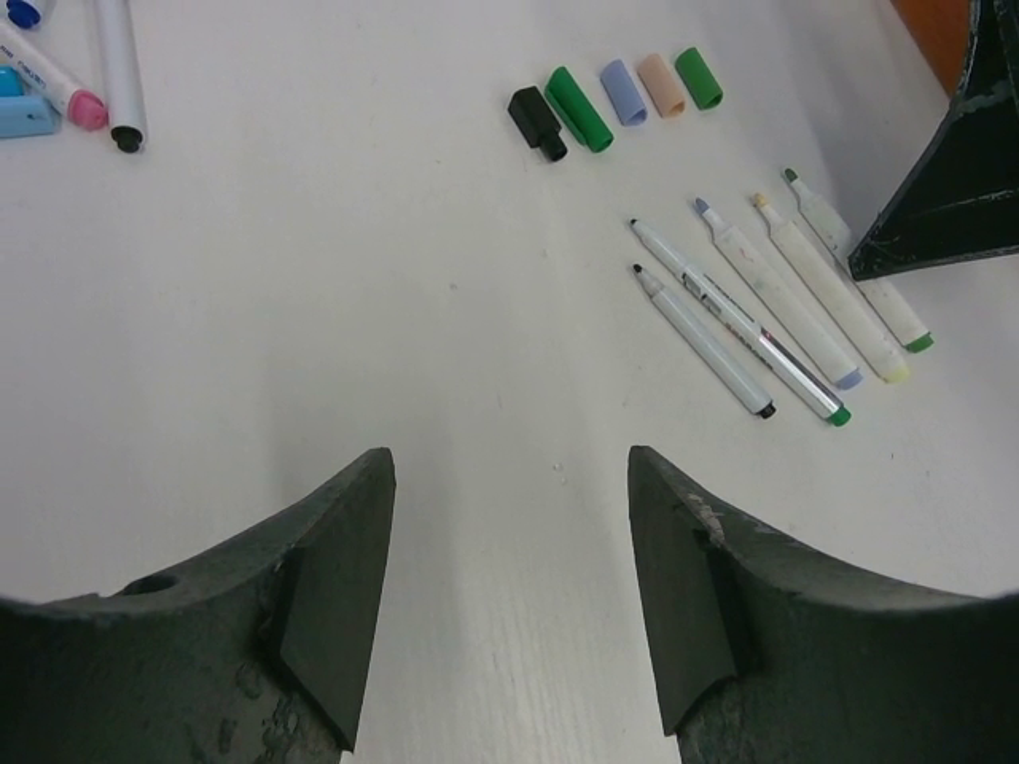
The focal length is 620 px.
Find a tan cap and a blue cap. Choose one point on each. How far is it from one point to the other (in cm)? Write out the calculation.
Tan cap: at (656, 75), depth ~ 30.5 cm
Blue cap: at (616, 80), depth ~ 29.6 cm
Difference in the image plane ~ 2.2 cm
Depth difference = 30.5 - 29.6 = 0.9 cm
Straight-line distance = sqrt(difference in the image plane**2 + depth difference**2) = sqrt(2.2**2 + 0.9**2) = 2.4 cm
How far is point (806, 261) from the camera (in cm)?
29.6
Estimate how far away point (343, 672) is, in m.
0.103
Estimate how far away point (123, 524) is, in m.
0.186
